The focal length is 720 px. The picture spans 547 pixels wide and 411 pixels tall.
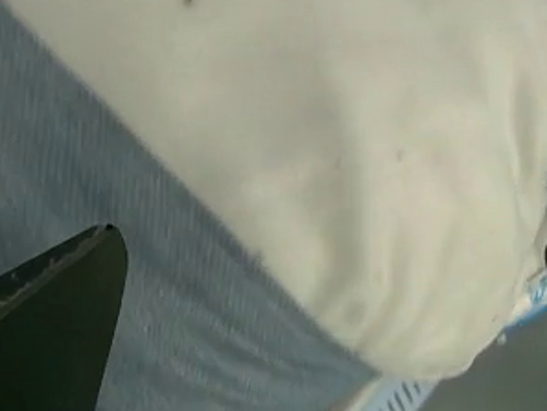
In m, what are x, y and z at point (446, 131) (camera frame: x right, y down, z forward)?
(0.073, -0.031, 0.297)

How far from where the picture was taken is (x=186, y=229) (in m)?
0.253

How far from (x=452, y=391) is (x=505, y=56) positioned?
0.356 meters

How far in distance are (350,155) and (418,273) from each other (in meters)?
0.055

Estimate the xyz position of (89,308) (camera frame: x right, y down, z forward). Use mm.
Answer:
(-33, 18, 134)

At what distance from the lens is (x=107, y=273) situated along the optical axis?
0.145 metres

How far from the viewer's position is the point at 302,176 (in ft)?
0.887

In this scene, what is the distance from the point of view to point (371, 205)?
0.273m

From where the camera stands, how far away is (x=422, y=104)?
29.6 cm

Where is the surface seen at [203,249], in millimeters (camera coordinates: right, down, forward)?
(-24, 15, 255)

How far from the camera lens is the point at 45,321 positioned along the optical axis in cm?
11.6

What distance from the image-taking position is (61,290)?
0.398 ft

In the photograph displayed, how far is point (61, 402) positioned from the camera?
0.403 feet

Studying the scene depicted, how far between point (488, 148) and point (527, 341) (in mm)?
426

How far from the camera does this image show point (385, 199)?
27.7 centimetres
